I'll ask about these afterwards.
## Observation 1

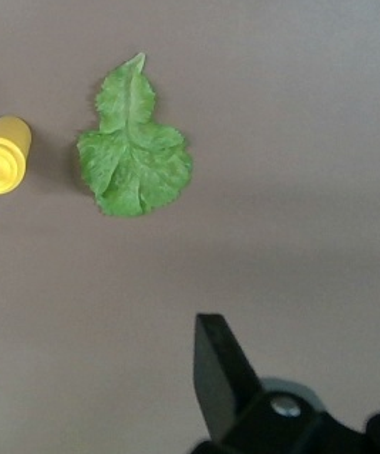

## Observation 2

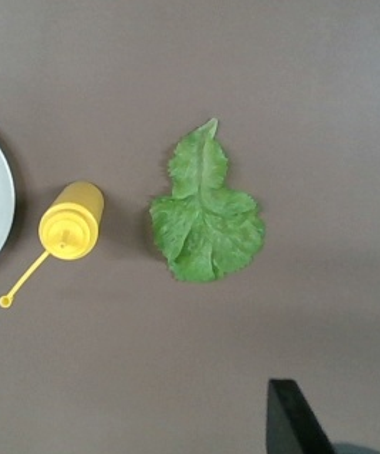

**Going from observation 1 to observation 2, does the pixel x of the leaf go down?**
no

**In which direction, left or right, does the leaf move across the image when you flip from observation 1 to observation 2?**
right

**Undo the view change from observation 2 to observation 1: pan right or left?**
left

